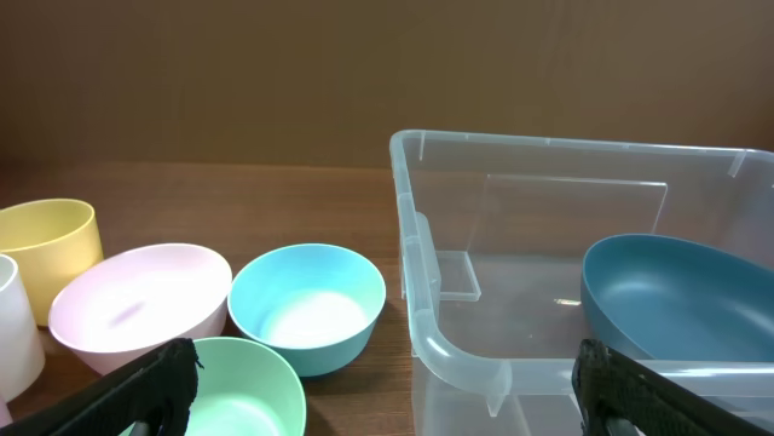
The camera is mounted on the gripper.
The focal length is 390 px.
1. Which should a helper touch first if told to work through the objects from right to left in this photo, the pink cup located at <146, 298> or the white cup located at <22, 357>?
the pink cup
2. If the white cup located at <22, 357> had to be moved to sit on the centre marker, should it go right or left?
right
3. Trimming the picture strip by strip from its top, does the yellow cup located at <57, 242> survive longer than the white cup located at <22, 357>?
no
